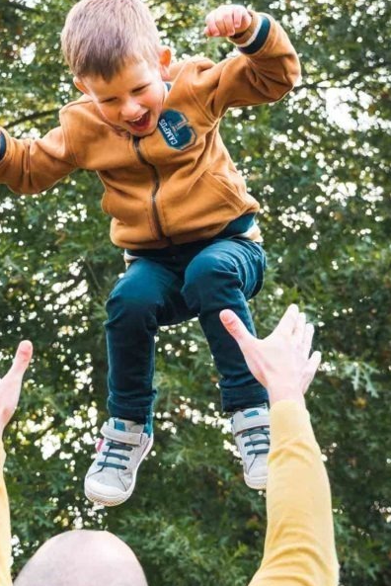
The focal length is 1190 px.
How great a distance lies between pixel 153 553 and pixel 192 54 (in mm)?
2675

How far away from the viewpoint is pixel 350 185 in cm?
844

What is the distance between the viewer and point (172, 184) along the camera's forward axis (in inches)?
116

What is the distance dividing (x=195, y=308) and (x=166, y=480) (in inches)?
169

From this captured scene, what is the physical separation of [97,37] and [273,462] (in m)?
1.17

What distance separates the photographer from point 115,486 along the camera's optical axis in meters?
3.04

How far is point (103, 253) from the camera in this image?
6759 millimetres

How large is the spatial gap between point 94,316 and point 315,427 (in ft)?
4.70

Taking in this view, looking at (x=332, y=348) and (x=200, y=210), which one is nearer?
(x=200, y=210)

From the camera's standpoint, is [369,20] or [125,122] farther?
[369,20]

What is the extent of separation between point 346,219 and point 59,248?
2071 millimetres

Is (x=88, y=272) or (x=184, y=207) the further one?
(x=88, y=272)

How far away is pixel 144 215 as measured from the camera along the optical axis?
2.98 metres

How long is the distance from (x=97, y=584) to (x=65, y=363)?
5885 mm

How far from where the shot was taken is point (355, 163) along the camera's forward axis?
858 centimetres

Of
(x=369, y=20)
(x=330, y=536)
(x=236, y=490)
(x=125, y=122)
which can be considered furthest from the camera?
(x=369, y=20)

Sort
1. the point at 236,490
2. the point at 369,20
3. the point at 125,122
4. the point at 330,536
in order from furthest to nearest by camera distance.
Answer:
the point at 369,20, the point at 236,490, the point at 125,122, the point at 330,536

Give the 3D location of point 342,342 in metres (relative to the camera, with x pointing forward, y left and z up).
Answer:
(7.41, -0.90, -0.30)

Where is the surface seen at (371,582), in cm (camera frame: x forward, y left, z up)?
(749, -109, -180)

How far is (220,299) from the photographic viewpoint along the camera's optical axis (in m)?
2.86

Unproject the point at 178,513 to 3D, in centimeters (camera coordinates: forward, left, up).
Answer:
(681, 10, -125)

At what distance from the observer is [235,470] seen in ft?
21.9

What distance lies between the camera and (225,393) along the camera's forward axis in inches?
115
